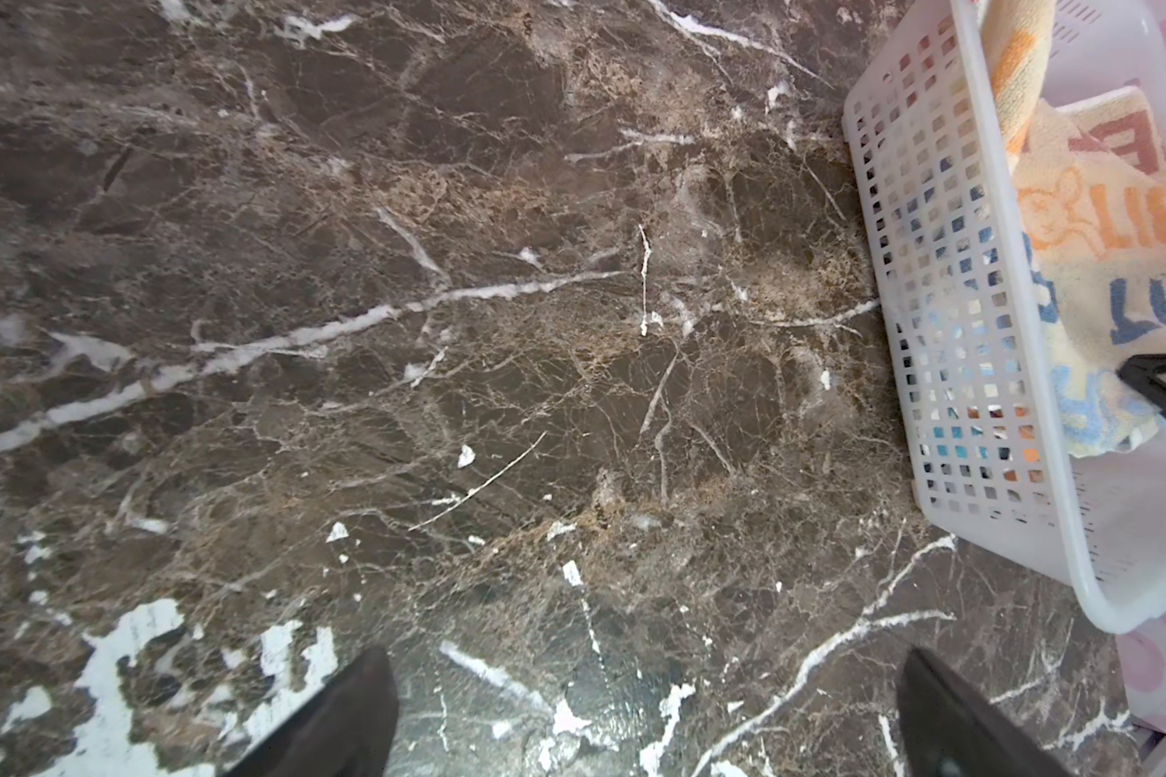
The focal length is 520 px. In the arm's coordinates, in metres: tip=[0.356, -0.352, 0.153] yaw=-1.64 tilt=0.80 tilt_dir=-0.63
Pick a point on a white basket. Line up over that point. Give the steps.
White basket: at (935, 319)
Spot straight below the gripper: (471, 573)
Error right in the picture ≈ 0.244 m
Error up in the picture ≈ 0.120 m
Picture right, in the arm's axes = (cos(yaw), sin(yaw)) = (cos(-1.64), sin(-1.64)) = (-0.069, -0.998)
Picture up, in the arm's axes = (-sin(yaw), cos(yaw)) = (0.998, -0.069)
Move = error right * picture right + error up * picture up = 0.244 * (-0.069, -0.998) + 0.120 * (0.998, -0.069) = (0.103, -0.252) m
Goal = tip + move = (0.356, -0.352) + (0.103, -0.252) = (0.459, -0.604) m
Distance to move = sqrt(0.103^2 + (-0.252)^2) = 0.272 m
Lined up before moving (within 0.02 m)? 0.272 >= 0.02, so no
